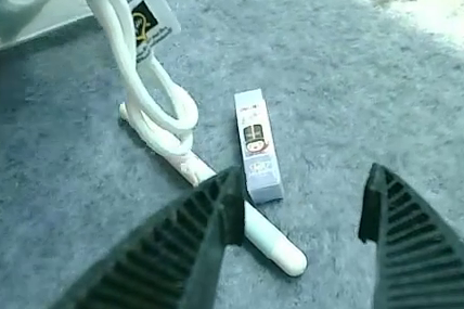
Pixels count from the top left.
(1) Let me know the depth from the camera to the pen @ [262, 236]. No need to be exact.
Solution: 230 mm.
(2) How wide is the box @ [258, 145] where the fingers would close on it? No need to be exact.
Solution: 17 mm.
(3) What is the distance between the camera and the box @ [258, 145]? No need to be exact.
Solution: 255 mm.
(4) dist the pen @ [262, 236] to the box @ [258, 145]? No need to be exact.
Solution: 47 mm.
